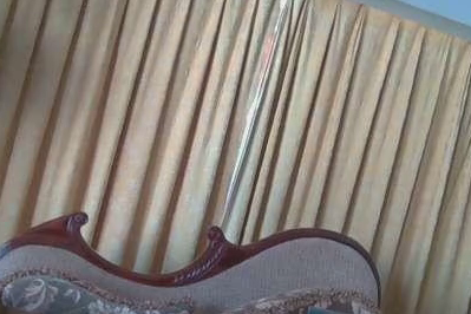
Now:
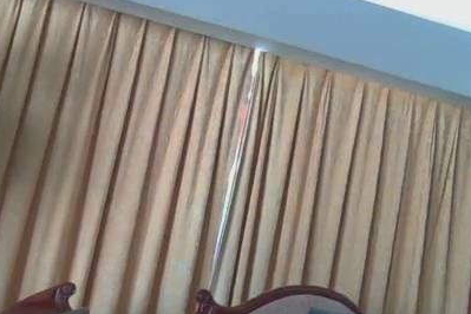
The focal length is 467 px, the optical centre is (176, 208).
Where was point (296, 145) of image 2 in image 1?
[321, 85]
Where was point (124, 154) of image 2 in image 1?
[142, 84]
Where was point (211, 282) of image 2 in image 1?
[224, 219]
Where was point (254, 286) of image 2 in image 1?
[266, 225]
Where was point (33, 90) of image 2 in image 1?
[50, 12]
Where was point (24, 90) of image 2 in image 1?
[40, 11]
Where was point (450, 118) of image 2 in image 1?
out of view
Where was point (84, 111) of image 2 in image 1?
[102, 37]
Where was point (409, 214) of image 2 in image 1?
[431, 163]
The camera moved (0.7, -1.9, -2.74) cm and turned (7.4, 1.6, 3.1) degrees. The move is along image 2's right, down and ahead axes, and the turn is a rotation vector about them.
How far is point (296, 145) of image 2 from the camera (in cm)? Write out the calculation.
Same point in image 1: (321, 85)
Lens distortion: small
Corrected for the turn = (321, 85) rotated by (-7.4, -1.6, -3.1) degrees = (298, 141)
Parallax in y = 141 - 145 = -4 px, too small to triangulate
Depth by eye ~ 269.9 cm
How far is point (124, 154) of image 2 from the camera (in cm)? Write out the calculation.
Same point in image 1: (142, 84)
Lens distortion: small
Corrected for the turn = (142, 84) rotated by (-7.4, -1.6, -3.1) degrees = (125, 149)
Parallax in y = 149 - 154 = -5 px, too small to triangulate
Depth by eye ~ 250.6 cm
